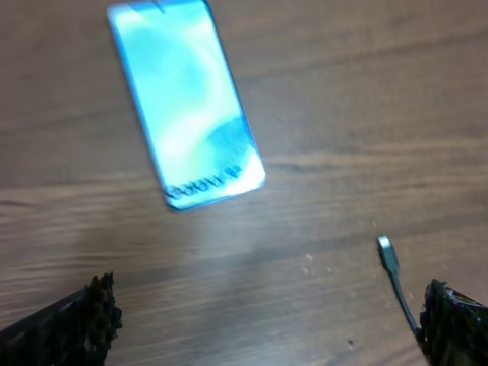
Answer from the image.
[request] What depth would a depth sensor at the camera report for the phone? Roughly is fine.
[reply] 25 cm
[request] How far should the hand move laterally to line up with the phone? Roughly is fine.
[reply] left 7 cm
